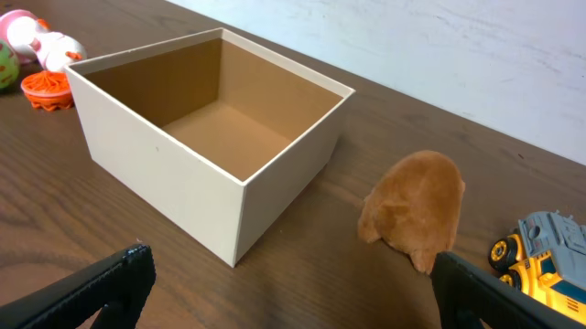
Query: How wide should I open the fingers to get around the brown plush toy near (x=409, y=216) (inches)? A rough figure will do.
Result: 3in.
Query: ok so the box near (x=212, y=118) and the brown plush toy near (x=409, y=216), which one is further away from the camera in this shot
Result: The box.
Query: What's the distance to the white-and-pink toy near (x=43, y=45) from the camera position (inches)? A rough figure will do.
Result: 14in.
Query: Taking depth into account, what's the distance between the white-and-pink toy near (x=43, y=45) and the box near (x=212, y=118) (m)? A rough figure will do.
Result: 0.22m.
